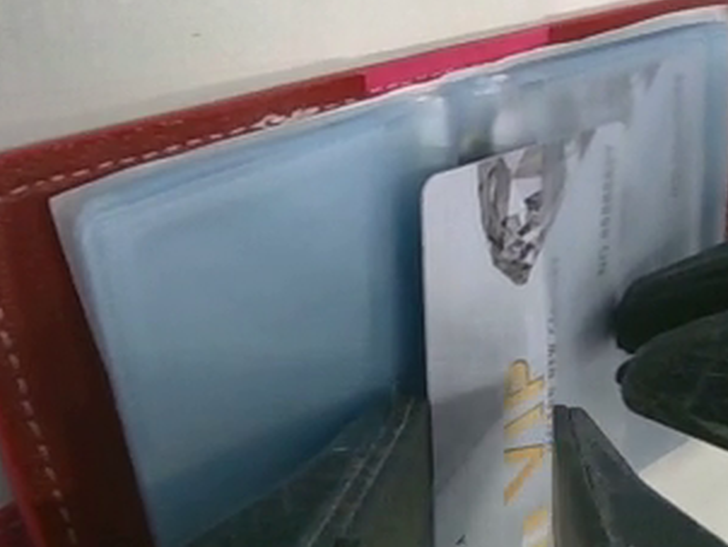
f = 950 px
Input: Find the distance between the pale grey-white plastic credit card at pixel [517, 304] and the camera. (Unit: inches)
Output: ~6.2 in
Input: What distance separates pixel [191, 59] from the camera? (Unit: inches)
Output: ~4.7 in
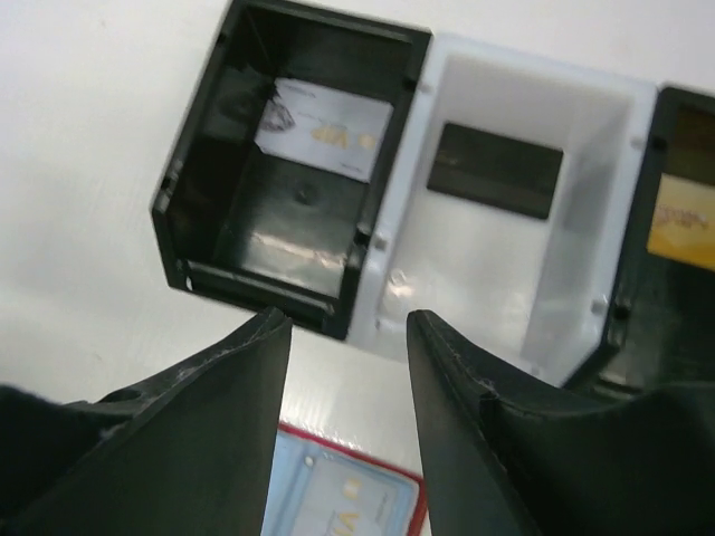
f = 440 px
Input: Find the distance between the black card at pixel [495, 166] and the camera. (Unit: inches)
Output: ~12.1 in
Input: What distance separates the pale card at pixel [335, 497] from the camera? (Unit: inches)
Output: ~11.0 in
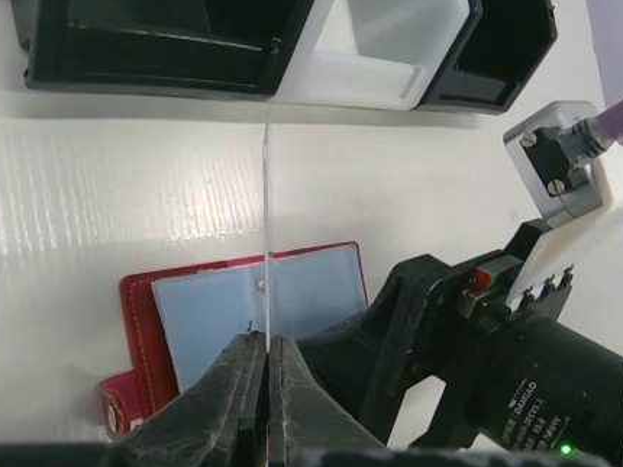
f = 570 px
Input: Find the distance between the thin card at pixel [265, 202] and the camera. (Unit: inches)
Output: ~12.3 in
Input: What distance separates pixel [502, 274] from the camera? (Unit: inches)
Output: ~8.3 in
